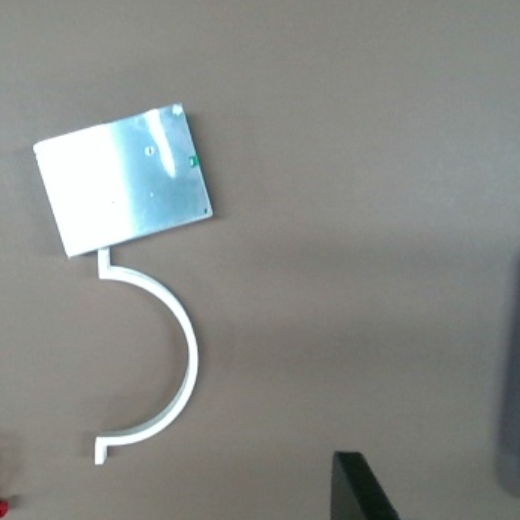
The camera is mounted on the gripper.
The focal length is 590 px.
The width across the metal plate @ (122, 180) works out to 5.1 inches.
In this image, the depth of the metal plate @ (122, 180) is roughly 19.5 inches.
